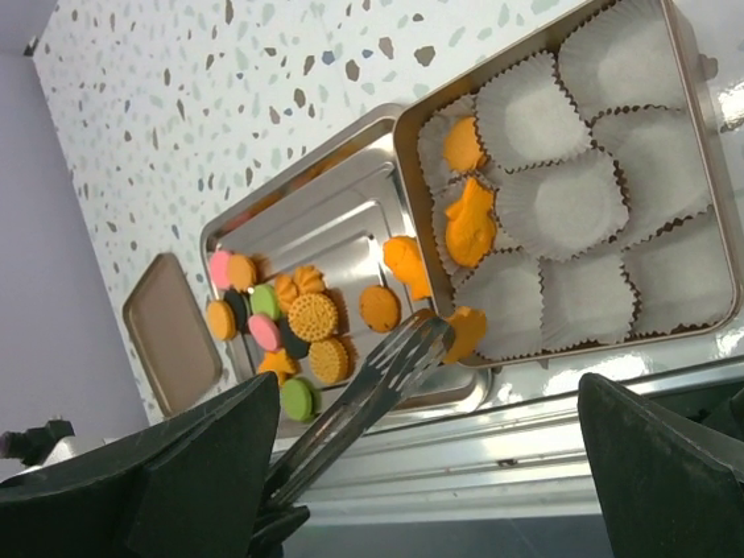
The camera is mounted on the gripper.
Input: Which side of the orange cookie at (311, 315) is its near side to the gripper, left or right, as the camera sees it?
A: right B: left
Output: A
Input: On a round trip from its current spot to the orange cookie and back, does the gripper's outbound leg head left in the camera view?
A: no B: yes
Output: B
